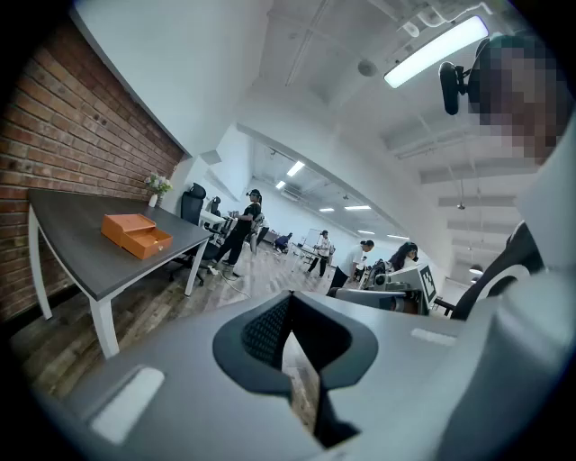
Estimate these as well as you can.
Operator: depth check: point [287, 150] vs point [251, 261], which is farther
Robot: point [251, 261]
Operator: Which lies at a shorter distance from the camera: point [294, 187] or point [414, 213]?
Robot: point [414, 213]
Operator: Guess how far point [339, 121] is from the lens.
Robot: 1.82 metres
Operator: Distance of point [170, 293] from the lens?
Robot: 1.05 metres
